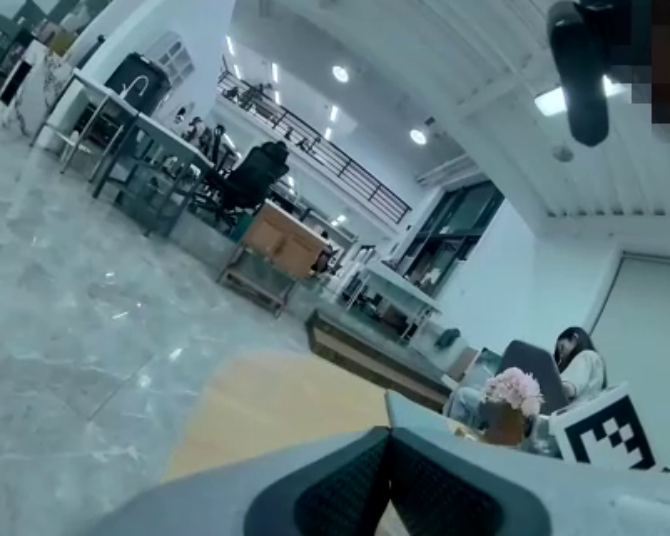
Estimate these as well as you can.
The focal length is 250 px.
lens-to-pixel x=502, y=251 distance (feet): 10.9
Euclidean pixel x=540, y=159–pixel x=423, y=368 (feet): 8.9
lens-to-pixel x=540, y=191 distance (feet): 8.1
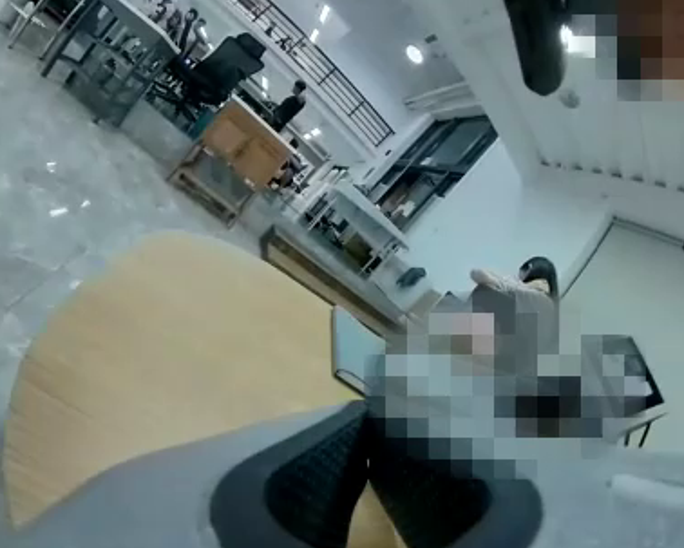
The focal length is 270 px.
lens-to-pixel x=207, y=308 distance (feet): 0.7
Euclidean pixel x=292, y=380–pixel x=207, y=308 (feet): 0.3
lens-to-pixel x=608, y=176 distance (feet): 6.6
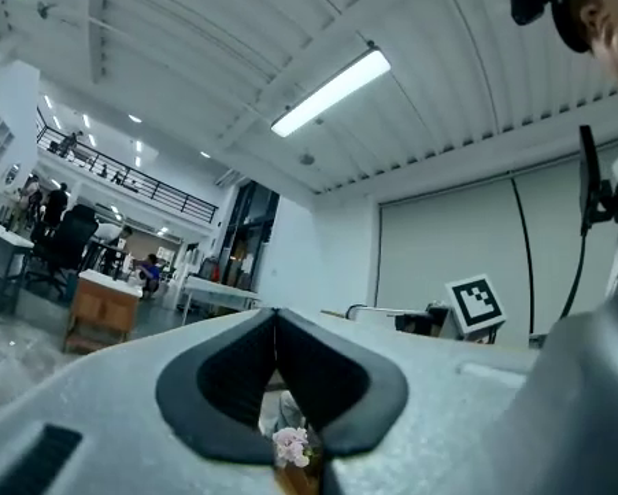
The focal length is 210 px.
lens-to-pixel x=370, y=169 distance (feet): 8.9
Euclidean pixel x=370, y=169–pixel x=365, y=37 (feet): 5.8
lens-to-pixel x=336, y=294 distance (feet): 9.6
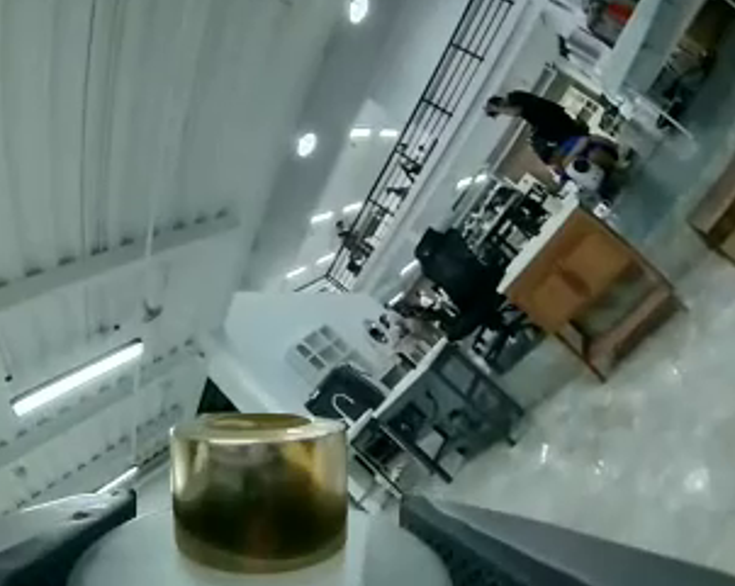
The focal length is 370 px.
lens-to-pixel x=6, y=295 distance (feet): 4.8
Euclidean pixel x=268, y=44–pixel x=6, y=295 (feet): 7.8
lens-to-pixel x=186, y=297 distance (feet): 11.0
